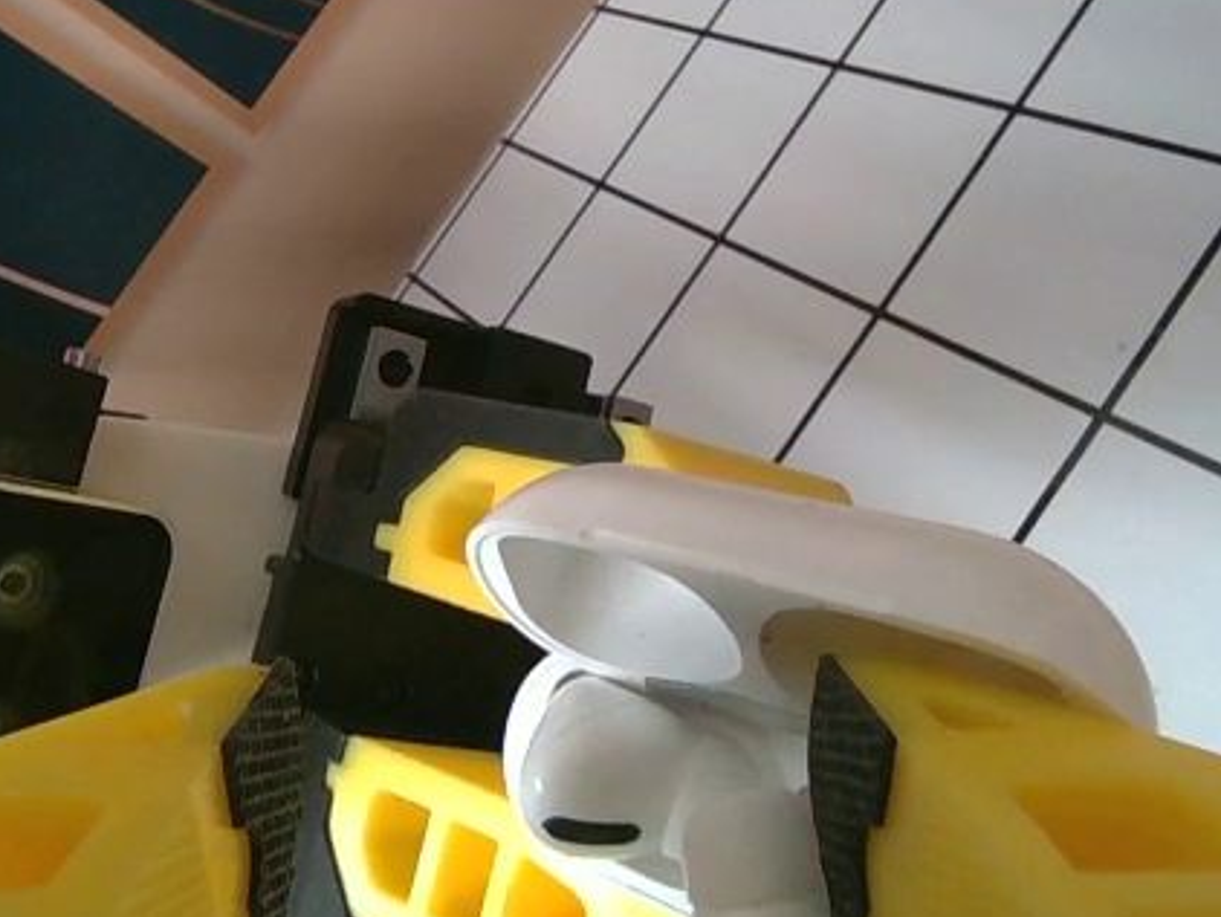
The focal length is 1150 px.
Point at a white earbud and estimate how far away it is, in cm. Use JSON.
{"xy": [617, 770], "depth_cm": 10.4}
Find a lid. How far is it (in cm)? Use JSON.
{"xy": [640, 574], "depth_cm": 10.0}
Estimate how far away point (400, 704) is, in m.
0.15
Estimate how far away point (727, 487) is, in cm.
9.6
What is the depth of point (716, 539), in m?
0.09
